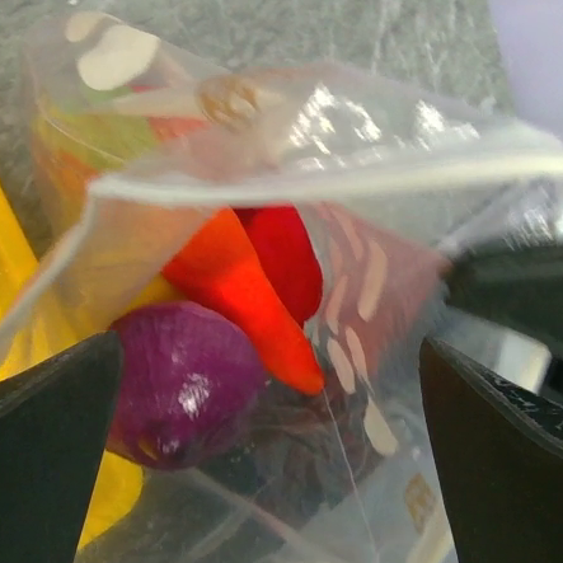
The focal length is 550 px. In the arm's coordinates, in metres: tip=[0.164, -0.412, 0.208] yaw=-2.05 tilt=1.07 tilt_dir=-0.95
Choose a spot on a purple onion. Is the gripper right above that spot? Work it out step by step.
Purple onion: at (179, 380)
Spot straight below the gripper: (158, 331)
Offset right in the image ≈ 0.003 m
Offset up in the image ≈ -0.017 m
Image right, in the arm's axes = (cos(yaw), sin(yaw)) = (cos(-2.05), sin(-2.05)) = (-0.461, -0.887)
Image up, in the arm's axes = (-sin(yaw), cos(yaw)) = (0.887, -0.461)
Move = offset right × image right + offset up × image up = 0.003 × (-0.461, -0.887) + (-0.017) × (0.887, -0.461) = (-0.016, 0.005) m
Goal = tip + move = (0.164, -0.412) + (-0.016, 0.005) = (0.148, -0.407) m
Distance to move = √((-0.016)² + 0.005²) = 0.017 m
Lined up (within 0.02 m)? 0.017 < 0.02, so yes
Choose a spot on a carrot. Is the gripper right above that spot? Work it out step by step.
Carrot: at (243, 292)
Spot straight below the gripper: (158, 331)
Offset right in the image ≈ 0.038 m
Offset up in the image ≈ 0.014 m
Image right, in the arm's axes = (cos(yaw), sin(yaw)) = (cos(-2.05), sin(-2.05)) = (-0.461, -0.887)
Image up, in the arm's axes = (-sin(yaw), cos(yaw)) = (0.887, -0.461)
Move = offset right × image right + offset up × image up = 0.038 × (-0.461, -0.887) + 0.014 × (0.887, -0.461) = (-0.005, -0.040) m
Goal = tip + move = (0.164, -0.412) + (-0.005, -0.040) = (0.159, -0.452) m
Distance to move = √((-0.005)² + (-0.040)²) = 0.040 m
Lined up (within 0.02 m)? 0.040 ≥ 0.02, so no
